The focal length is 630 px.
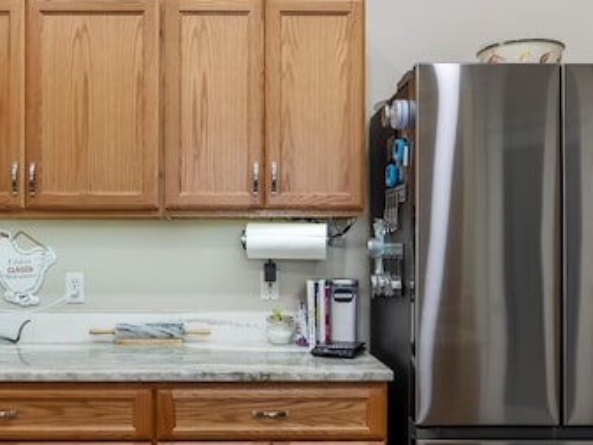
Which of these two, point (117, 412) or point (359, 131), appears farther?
point (359, 131)

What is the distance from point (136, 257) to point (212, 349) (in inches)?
21.0

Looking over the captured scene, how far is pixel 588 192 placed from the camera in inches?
85.1

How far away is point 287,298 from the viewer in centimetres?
278

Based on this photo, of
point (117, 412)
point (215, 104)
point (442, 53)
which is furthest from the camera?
point (442, 53)

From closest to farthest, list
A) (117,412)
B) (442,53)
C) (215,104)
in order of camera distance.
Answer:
1. (117,412)
2. (215,104)
3. (442,53)

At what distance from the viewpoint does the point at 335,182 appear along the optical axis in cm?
248

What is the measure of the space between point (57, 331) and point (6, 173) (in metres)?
0.74

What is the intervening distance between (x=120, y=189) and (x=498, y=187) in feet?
4.48

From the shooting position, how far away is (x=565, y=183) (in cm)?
215

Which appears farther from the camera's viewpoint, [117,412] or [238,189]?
[238,189]

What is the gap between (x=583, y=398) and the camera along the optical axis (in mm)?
2127

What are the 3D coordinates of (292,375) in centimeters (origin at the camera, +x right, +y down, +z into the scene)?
(-1, 52, 213)

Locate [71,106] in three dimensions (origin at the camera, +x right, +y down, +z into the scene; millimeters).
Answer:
(-875, -451, 2393)

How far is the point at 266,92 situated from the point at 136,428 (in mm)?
1332

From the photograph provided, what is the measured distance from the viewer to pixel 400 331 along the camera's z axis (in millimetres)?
2292

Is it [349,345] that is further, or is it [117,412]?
[349,345]

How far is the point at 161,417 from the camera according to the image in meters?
2.09

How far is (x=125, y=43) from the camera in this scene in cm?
242

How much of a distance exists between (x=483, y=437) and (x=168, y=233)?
58.4 inches

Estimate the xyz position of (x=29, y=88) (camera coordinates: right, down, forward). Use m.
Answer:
(-1.04, -0.52, 2.38)

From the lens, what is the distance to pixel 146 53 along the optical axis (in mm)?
2422

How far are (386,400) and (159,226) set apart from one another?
1.22 m
